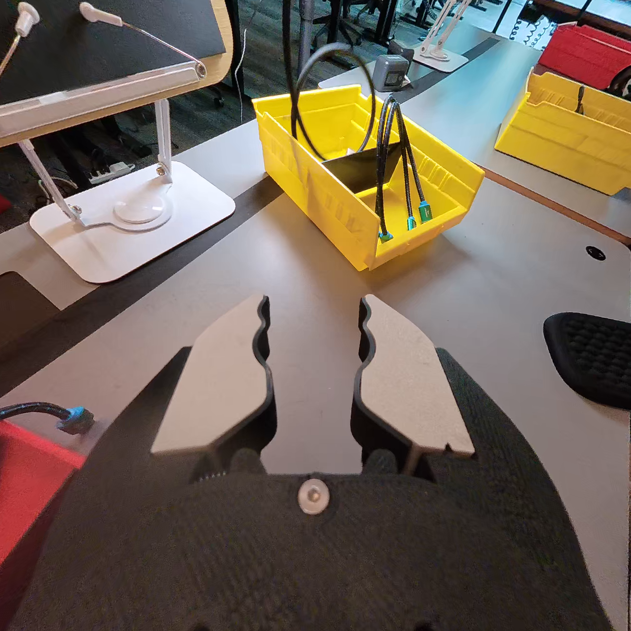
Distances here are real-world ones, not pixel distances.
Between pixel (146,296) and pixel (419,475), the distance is 346 millimetres.
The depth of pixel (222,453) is 64 millimetres.
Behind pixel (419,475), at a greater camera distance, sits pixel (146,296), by 253 millimetres.
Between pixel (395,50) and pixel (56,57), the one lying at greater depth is pixel (395,50).
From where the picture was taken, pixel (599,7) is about 1744 millimetres away.
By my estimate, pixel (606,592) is 234 millimetres from the camera.
